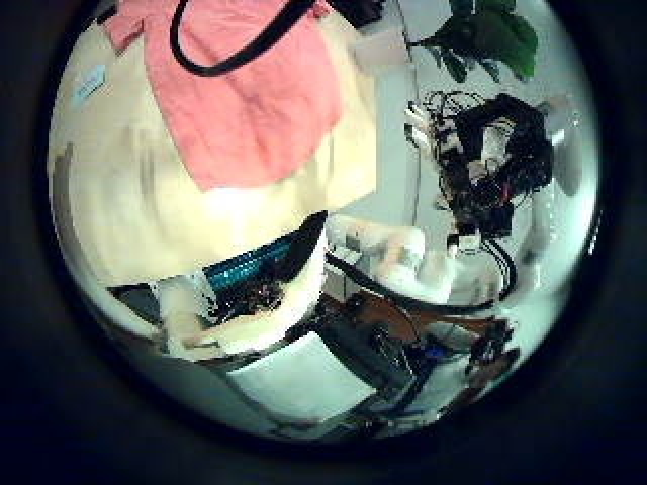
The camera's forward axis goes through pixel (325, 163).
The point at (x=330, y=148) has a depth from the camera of 46.0 cm.
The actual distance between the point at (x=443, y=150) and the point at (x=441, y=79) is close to 111.7 cm.
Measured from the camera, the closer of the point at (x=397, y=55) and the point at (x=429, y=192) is the point at (x=397, y=55).
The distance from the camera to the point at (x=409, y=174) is 105.1 cm.
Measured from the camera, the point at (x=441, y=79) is 81.7 cm away.
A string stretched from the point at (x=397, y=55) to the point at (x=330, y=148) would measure 44.2 cm.
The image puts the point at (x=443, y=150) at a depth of 14.5 cm.
